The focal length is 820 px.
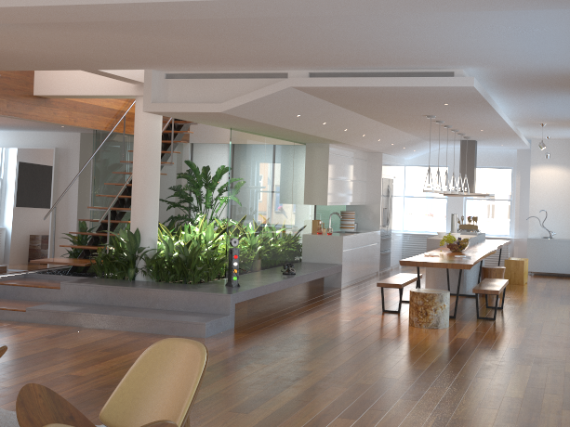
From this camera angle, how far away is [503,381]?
670 centimetres

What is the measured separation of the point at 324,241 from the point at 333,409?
7.40 meters

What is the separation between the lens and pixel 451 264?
31.8ft

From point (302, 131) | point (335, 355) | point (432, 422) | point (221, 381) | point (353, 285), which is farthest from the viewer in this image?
point (353, 285)

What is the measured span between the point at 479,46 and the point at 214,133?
8321 millimetres

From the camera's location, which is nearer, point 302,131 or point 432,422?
point 432,422

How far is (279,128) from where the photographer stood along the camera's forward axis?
1023cm

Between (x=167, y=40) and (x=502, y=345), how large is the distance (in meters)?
4.46

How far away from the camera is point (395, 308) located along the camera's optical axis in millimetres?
10792

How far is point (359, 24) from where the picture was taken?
583 cm

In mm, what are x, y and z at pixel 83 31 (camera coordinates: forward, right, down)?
(6599, -1591, -1447)

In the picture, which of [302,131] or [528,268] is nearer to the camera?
[302,131]

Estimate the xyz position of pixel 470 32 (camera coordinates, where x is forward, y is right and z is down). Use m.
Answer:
(5.89, 1.36, -1.33)

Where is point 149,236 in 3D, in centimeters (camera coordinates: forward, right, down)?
(1000, -161, 27)

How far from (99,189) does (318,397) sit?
6960mm

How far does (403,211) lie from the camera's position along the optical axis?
56.5ft

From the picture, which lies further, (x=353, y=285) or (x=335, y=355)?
(x=353, y=285)

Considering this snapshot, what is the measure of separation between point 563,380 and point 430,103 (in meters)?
3.53

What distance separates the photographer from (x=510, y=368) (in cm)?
717

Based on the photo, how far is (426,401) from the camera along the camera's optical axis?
6.00m

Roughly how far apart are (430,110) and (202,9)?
5.16m

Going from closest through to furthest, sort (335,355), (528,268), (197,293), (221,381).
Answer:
(221,381) < (335,355) < (197,293) < (528,268)

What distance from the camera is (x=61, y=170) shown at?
46.3ft
